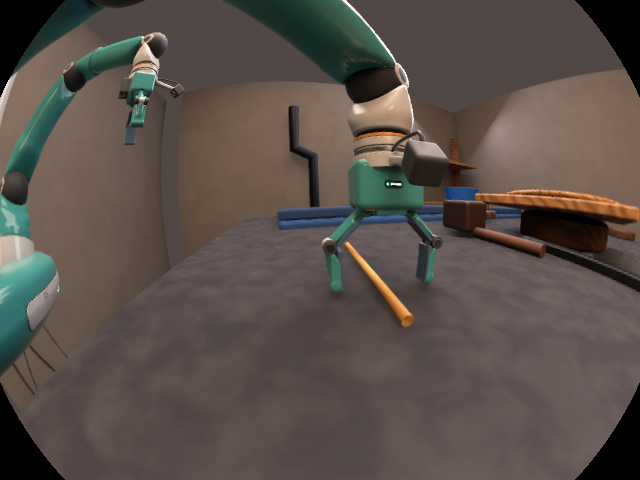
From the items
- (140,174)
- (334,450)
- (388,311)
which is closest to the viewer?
(334,450)

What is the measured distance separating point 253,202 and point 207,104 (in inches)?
54.53

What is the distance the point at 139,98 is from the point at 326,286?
17.32 inches

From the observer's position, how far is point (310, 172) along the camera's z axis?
2.169 metres

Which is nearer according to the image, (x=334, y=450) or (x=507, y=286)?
(x=334, y=450)

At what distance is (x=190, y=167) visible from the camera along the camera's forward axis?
6.621ft

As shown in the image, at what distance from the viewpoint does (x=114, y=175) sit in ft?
3.767

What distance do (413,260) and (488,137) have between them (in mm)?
3215

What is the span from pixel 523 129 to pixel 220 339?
10.766ft

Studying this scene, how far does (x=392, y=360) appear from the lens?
121 millimetres

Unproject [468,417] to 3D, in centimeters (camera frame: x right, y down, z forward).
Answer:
(7.7, 9.2, 6.1)

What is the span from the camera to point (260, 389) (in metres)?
0.100

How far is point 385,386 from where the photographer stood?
9.9 cm

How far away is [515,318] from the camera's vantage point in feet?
0.423

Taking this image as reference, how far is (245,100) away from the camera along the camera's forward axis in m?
2.004

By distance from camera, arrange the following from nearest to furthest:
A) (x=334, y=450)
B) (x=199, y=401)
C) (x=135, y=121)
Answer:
1. (x=334, y=450)
2. (x=199, y=401)
3. (x=135, y=121)

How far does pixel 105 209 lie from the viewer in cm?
106.7

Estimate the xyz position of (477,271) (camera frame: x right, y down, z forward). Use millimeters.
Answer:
(240, 48, 257)

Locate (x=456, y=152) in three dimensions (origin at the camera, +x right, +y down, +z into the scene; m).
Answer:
(2.098, -1.345, 2.580)

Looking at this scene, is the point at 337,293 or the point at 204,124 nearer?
the point at 337,293

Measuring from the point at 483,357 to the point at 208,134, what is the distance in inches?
105.94

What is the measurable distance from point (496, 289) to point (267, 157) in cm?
237.9

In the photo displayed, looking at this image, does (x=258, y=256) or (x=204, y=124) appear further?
(x=204, y=124)
